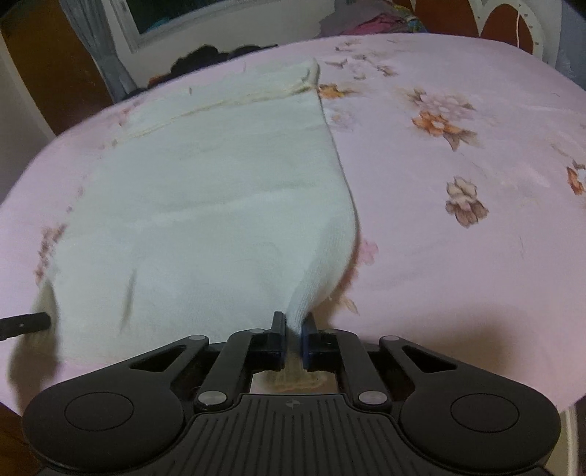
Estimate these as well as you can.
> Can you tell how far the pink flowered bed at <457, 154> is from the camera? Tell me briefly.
Looking through the camera, the pink flowered bed at <457, 154> is about 24.1 cm away.
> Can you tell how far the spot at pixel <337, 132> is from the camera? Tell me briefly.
Looking through the camera, the spot at pixel <337, 132> is about 29.4 cm away.
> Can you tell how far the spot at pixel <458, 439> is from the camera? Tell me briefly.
Looking through the camera, the spot at pixel <458, 439> is about 3.8 cm away.
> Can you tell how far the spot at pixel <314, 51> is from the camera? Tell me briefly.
Looking through the camera, the spot at pixel <314, 51> is about 51.7 cm away.
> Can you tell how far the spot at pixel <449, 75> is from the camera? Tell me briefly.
Looking through the camera, the spot at pixel <449, 75> is about 36.1 cm away.
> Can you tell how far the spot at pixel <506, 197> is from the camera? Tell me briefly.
Looking through the camera, the spot at pixel <506, 197> is about 19.9 cm away.
